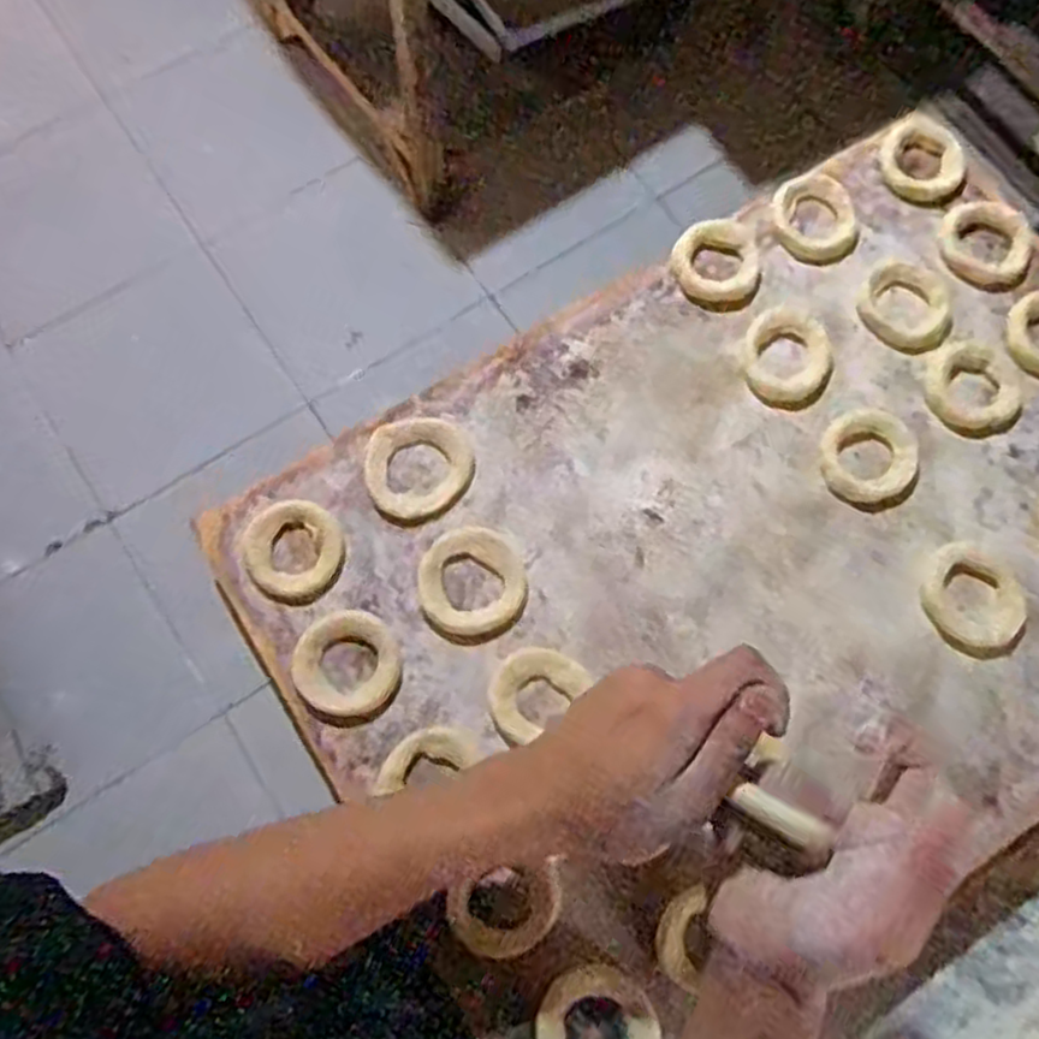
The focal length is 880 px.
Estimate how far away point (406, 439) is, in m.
0.552
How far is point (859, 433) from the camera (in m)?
0.561
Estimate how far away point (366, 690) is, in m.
0.509
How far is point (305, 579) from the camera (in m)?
0.535
